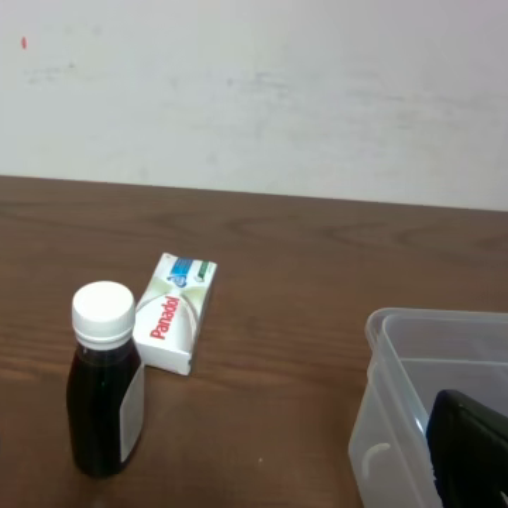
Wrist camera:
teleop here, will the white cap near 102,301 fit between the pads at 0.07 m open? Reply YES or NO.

YES.

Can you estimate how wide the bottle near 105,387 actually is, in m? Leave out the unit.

0.040

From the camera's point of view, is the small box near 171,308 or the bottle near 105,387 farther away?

small box

